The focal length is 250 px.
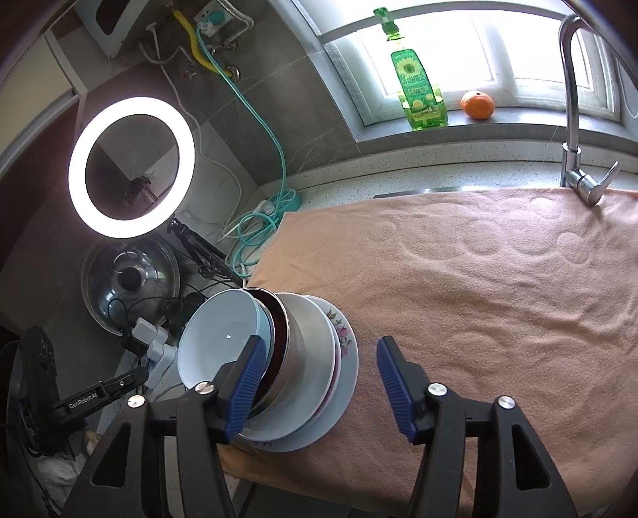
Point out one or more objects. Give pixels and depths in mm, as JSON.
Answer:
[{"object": "peach towel", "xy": [499, 287], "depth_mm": 224}]

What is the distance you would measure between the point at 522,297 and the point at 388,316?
163 millimetres

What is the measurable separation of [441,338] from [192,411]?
242 mm

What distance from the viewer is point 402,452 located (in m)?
0.183

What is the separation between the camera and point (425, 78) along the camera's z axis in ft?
1.053

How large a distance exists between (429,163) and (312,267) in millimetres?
358

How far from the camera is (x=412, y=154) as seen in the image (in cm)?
46.9

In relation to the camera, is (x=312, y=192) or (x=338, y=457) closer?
(x=338, y=457)

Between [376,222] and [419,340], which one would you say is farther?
[376,222]

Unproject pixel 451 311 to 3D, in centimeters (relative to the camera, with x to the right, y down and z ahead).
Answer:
(14.5, 3.9, 24.5)

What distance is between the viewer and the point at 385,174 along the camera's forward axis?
530 mm

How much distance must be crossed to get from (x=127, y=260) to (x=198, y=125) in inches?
16.92

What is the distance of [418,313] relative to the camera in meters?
0.265

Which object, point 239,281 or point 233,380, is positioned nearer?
point 233,380

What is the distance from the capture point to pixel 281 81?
1.371ft

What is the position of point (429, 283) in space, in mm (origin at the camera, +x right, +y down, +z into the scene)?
(130, 9, 274)

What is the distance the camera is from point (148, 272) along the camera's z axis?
0.579 metres

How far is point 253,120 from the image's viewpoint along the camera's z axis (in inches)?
20.81
